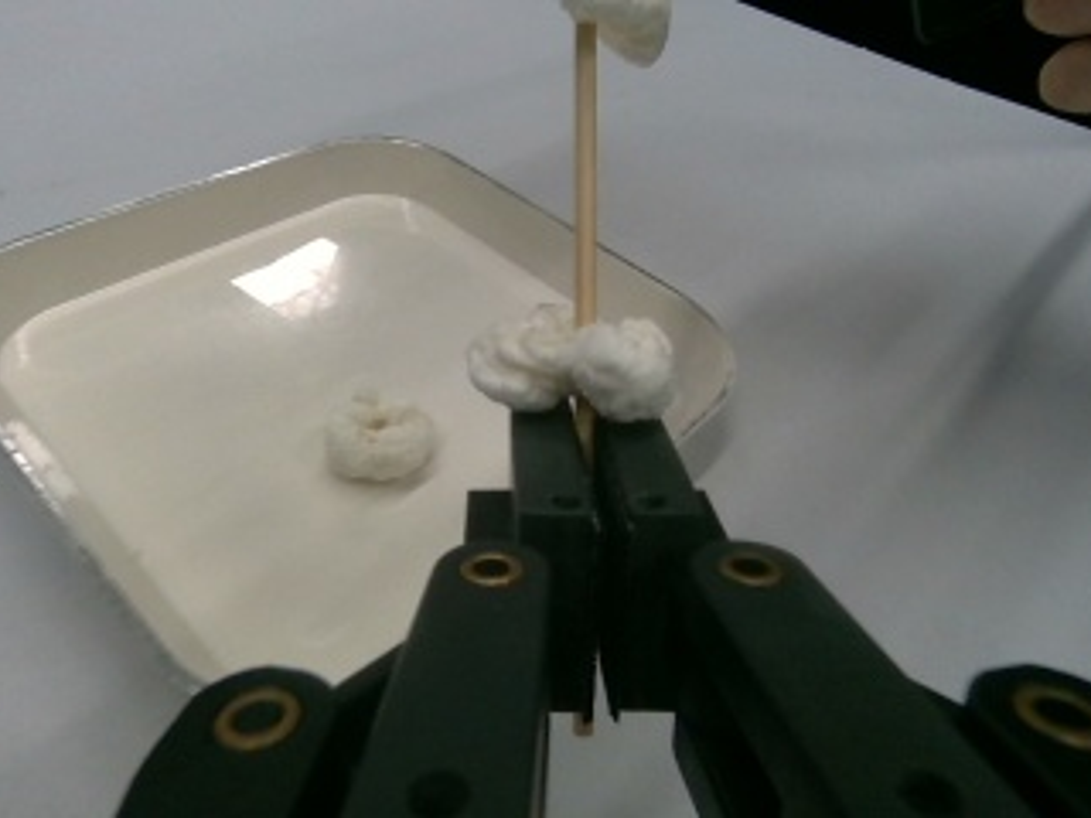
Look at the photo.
Q1. Need depth of the white puff at [376, 431] from the camera. In metres, please.
A1. 0.162

Q2. How much is the width of the white puff at [376, 431]? In metres, please.
A2. 0.024

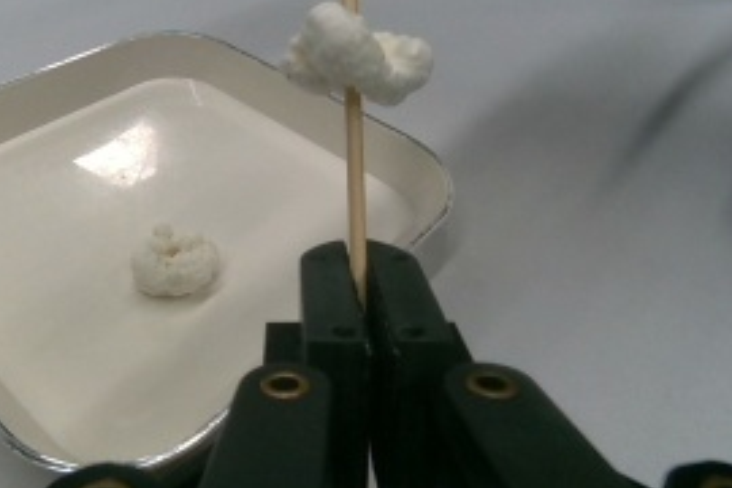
Q3. Need depth of the white puff at [174, 264] from the camera. In metres, please.
A3. 0.163

